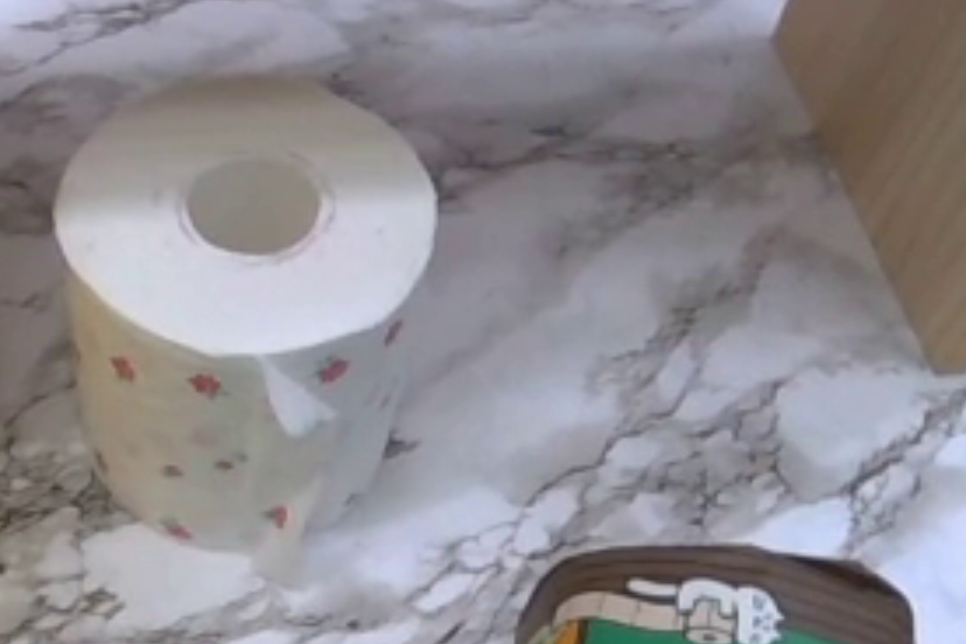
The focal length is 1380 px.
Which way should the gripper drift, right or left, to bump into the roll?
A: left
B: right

A: left

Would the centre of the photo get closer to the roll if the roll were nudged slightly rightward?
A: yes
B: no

A: yes

